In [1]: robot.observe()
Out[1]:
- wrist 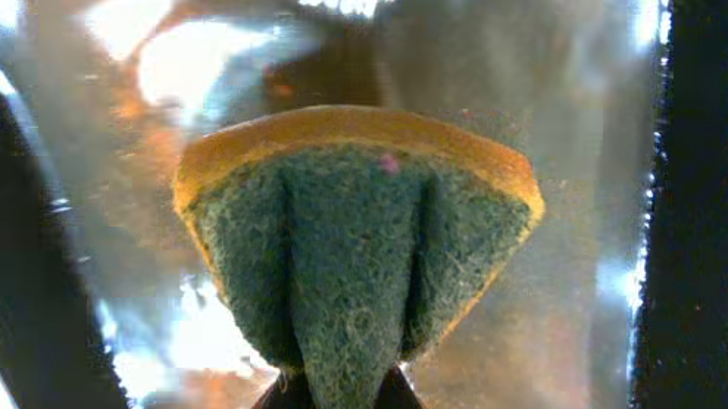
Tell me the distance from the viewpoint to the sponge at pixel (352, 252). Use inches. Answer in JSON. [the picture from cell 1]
{"value_in": 2.7}
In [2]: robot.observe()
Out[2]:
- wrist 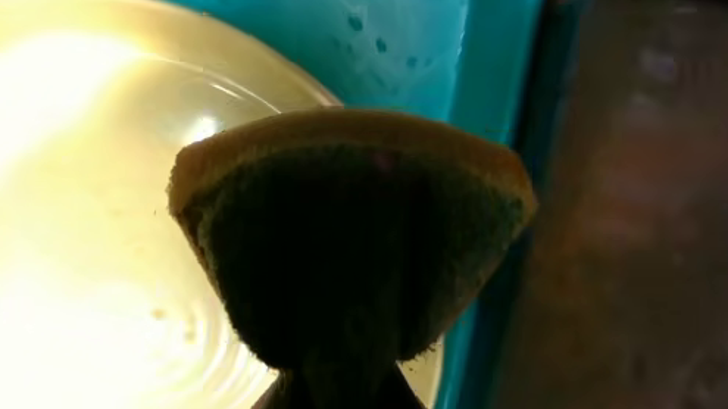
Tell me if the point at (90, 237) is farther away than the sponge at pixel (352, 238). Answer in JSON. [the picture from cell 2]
{"value": true}
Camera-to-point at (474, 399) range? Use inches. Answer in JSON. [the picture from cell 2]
{"value_in": 6.5}
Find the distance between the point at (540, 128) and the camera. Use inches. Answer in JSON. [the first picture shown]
{"value_in": 5.3}
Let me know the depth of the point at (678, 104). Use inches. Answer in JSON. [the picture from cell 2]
{"value_in": 5.7}
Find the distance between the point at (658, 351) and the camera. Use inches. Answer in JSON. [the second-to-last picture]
{"value_in": 6.3}
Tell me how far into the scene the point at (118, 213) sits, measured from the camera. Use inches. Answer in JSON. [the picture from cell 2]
{"value_in": 5.3}
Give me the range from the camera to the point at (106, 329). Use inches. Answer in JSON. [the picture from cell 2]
{"value_in": 5.6}
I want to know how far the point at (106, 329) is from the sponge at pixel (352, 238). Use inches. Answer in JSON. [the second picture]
{"value_in": 4.4}
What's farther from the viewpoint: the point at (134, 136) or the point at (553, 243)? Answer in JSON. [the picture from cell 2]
{"value": "point at (553, 243)"}
